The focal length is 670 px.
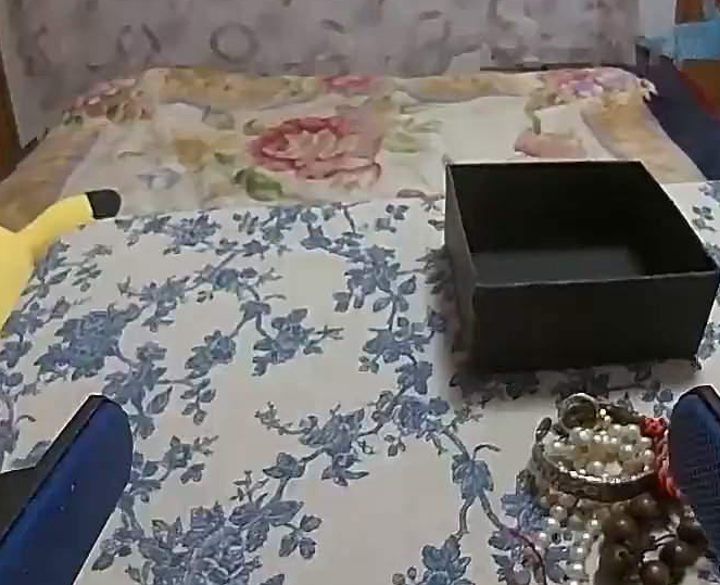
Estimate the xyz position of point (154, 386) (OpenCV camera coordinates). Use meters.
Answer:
(-0.107, 0.051, 0.338)

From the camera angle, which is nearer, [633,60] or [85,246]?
[85,246]

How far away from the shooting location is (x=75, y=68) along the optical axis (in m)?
2.091

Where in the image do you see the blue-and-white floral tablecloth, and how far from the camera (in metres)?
(228, 448), 0.304 metres

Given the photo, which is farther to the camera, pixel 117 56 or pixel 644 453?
pixel 117 56

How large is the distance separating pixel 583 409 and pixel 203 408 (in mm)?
183

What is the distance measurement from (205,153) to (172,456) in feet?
3.258

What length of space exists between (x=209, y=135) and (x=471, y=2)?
1221 mm

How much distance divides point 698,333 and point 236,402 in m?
0.240

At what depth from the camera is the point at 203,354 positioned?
1.169 feet

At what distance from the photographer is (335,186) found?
43.39 inches

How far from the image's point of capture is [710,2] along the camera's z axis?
185.5cm

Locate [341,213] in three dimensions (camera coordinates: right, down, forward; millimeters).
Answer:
(-13, -55, 466)

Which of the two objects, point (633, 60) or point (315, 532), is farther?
point (633, 60)

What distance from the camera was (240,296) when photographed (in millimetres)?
397

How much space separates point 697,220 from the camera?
0.441 meters

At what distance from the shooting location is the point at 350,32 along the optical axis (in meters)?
2.105

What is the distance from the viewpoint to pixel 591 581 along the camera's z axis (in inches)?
9.30
